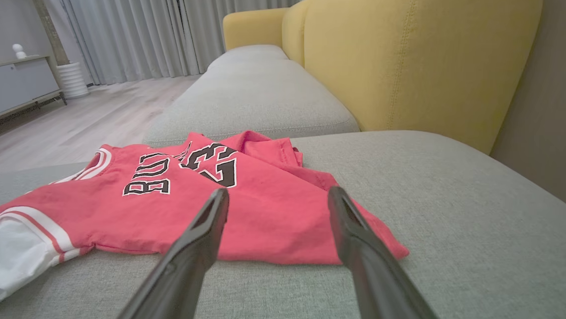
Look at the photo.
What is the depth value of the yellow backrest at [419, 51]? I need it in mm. 485 millimetres
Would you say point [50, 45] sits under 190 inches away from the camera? yes
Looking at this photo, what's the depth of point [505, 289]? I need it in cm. 16.7 centimetres
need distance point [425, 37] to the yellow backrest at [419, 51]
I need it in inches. 1.0 inches
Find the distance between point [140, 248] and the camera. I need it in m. 0.196 metres
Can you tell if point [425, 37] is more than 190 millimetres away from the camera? yes
